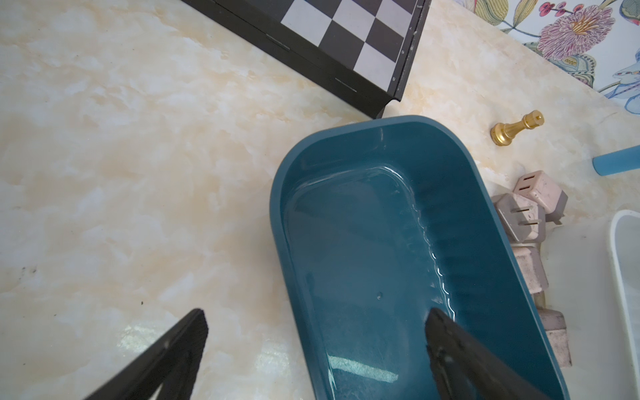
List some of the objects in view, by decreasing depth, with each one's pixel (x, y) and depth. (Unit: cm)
1. gold chess piece: [502, 134], 28.0 cm
2. black white chessboard: [367, 37], 21.3 cm
3. blue plastic tray: [377, 225], 21.0 cm

